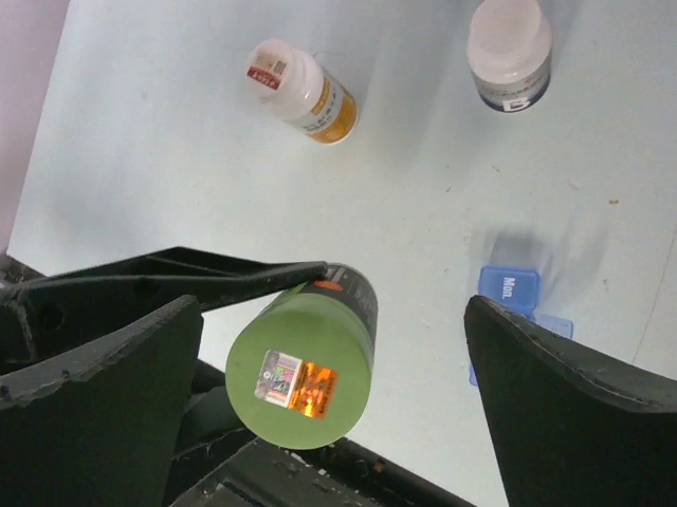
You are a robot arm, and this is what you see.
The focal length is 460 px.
Prompt: Looking at this photo, would you say the spot at (x=360, y=431) is nearer to the camera than the spot at (x=610, y=363)? Return JSON.
Response: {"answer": false}

Prompt: How far is the spot at (x=344, y=126) from where the picture was taken? Use millimeters. Return JSON.
Response: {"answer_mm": 372}

Prompt: dist the spot at (x=344, y=126) to the spot at (x=522, y=425)? Use millimeters. Return JSON.
Response: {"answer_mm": 305}

Prompt: Which one is more in the foreground, the spot at (x=413, y=454) or the spot at (x=522, y=425)? Return JSON.
Response: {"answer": "spot at (x=522, y=425)"}

Prompt: depth from camera for the spot at (x=222, y=162)
Use millimeters. Return JSON.
Response: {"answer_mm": 444}

